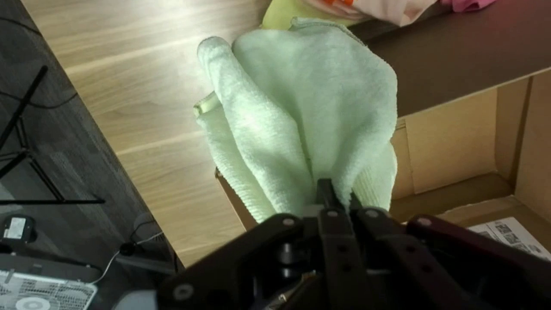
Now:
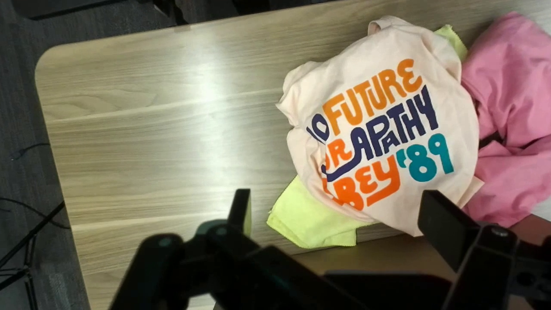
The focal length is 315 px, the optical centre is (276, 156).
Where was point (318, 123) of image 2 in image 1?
out of view
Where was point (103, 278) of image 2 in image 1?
[113, 116]
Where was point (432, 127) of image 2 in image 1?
out of view
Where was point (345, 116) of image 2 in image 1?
out of view
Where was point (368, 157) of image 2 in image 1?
out of view
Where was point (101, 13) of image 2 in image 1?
out of view
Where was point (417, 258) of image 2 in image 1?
[402, 45]
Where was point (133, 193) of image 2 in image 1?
[117, 25]
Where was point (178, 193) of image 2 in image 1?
[163, 19]
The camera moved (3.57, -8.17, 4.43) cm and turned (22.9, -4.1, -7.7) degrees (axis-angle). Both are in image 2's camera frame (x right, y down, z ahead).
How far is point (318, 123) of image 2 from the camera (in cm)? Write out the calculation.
In image 1: out of view, so can't triangulate
Depth by eye ≈ 39.6 cm
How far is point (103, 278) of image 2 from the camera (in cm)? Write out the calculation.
In image 1: (113, 116)
Lens distortion: small
With the camera's turn undone = (113, 116) rotated by (-22.9, 4.1, 7.7) degrees = (137, 223)
Shift in y = 223 - 278 = -55 px
Pixels from centre = 223 - 156 = 67 px
Depth = (focal length * move down - pixels from centre * move ahead) / shift = (315 * (-8.17) - 67 * 4.43) / (-55) = (-2573.55 - 296.81) / (-55) = -2870.36 / (-55) = 52.2 cm
